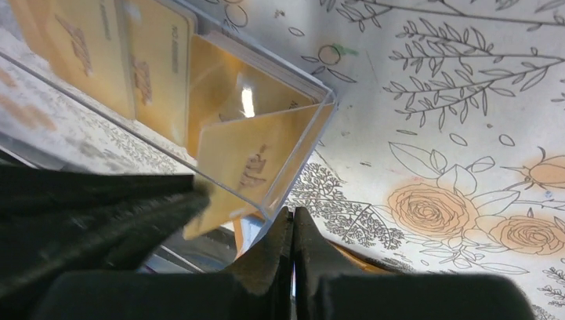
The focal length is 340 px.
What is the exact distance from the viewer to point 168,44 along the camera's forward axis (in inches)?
5.83

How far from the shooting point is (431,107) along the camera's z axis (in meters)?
0.12

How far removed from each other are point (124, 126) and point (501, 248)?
236 mm

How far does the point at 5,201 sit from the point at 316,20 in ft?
0.34

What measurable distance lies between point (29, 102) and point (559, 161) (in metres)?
0.35

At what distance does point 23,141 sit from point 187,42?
1.096 feet

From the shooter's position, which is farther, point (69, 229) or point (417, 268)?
point (417, 268)

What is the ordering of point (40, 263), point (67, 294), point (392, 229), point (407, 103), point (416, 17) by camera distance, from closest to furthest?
point (67, 294) → point (40, 263) → point (416, 17) → point (407, 103) → point (392, 229)

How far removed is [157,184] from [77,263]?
0.04 meters

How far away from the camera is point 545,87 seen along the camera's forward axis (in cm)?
9.7

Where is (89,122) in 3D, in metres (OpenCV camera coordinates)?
(-0.145, -0.028, 0.261)

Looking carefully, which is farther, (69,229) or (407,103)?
(407,103)

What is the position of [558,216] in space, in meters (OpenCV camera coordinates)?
(0.107, 0.022, 0.125)

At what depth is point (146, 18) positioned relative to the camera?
5.69 inches

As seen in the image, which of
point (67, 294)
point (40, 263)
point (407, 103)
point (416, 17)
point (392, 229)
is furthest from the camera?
point (392, 229)

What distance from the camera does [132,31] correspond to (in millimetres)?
152

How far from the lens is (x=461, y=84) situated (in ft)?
0.36

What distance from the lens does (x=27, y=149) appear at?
15.25 inches

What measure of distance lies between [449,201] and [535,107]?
56 mm

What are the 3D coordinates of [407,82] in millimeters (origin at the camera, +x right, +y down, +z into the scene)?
(44, -27, 118)

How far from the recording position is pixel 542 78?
0.316 ft

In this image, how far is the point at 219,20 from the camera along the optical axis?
137 mm

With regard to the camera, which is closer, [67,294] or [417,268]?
[67,294]
